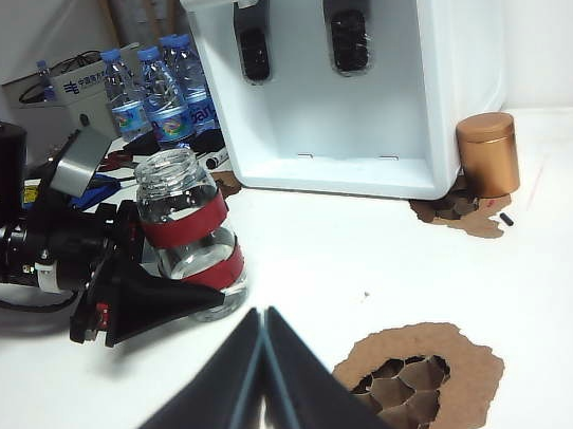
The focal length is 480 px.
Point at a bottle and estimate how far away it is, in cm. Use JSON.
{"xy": [168, 114], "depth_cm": 76.6}
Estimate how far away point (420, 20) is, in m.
0.38
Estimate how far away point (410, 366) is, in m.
0.29
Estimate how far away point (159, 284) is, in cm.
34.4
